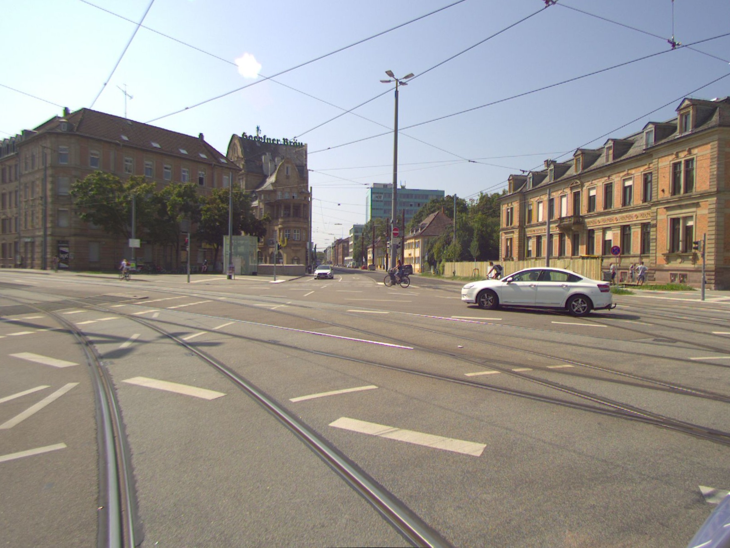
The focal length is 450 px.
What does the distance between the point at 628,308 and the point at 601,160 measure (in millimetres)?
35064

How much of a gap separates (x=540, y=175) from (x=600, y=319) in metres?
49.9

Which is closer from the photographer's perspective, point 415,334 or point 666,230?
point 415,334

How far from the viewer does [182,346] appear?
7.96m

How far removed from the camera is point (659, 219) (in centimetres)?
3543

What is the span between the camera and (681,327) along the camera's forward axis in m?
10.8

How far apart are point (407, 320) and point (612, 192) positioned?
39.6 metres

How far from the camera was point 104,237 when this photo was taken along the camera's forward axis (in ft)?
185

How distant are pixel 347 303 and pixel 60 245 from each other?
50.7 metres

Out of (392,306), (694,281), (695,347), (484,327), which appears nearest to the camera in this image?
(695,347)

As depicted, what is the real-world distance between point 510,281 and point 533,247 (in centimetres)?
4663

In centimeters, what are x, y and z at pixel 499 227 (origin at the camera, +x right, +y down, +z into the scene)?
(2235, -747, 7433)

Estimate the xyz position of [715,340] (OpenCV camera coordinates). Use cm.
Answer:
(709, 130, 896)

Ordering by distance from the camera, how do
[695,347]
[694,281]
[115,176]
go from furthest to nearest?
[115,176] > [694,281] > [695,347]

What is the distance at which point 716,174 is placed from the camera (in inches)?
1196

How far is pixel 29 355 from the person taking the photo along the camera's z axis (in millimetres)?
7079

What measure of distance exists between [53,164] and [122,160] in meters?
7.41

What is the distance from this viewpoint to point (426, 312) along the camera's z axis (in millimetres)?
13782

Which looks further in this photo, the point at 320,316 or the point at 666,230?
the point at 666,230

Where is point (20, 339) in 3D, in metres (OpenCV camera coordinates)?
(-6.27, 1.14, 8.47)

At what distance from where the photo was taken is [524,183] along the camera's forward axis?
61268mm

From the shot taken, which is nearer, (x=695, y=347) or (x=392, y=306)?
(x=695, y=347)

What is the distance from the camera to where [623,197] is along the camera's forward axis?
4080cm
